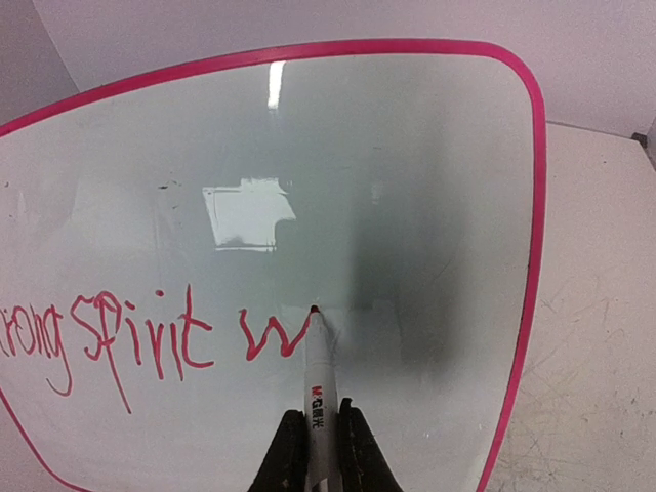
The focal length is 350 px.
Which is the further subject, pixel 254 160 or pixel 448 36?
pixel 448 36

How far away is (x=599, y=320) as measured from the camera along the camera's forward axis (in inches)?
10.60

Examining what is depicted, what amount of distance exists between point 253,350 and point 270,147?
0.09 metres

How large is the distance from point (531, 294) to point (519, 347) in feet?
0.09

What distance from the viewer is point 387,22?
0.42 m

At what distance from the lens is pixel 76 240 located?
0.14 m

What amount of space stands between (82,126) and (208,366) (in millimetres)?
126

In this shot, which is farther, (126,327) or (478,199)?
(126,327)

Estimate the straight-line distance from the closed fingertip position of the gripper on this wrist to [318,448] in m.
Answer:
0.02

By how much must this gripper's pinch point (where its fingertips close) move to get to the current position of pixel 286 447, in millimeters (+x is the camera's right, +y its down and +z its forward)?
(-10, -7, -24)

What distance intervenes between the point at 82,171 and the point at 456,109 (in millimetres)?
161

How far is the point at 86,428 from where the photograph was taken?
0.597 feet

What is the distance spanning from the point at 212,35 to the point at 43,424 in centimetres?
57.5

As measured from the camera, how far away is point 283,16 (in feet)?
1.48

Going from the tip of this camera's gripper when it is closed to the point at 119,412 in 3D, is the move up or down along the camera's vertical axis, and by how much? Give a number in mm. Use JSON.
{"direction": "down", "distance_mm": 49}

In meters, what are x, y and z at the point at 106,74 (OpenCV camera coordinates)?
(-0.454, -0.364, 0.591)

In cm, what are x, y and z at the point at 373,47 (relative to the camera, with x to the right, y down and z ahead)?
(1.9, -7.2, 11.3)

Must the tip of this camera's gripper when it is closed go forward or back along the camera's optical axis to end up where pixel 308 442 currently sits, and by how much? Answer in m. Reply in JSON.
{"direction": "back", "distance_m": 0.019}

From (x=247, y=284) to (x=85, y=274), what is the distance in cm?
8.7

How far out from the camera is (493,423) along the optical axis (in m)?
0.16

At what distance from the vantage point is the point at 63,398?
17.6cm

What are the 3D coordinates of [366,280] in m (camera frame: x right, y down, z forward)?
(0.018, 0.013, 0.139)

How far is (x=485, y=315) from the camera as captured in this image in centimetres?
14.1

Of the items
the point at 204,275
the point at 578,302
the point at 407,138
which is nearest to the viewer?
the point at 407,138

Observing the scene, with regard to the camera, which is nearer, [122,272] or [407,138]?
[407,138]

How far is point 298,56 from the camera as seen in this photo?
11.5cm

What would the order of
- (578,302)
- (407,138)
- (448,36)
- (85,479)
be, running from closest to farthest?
(407,138) < (85,479) < (578,302) < (448,36)
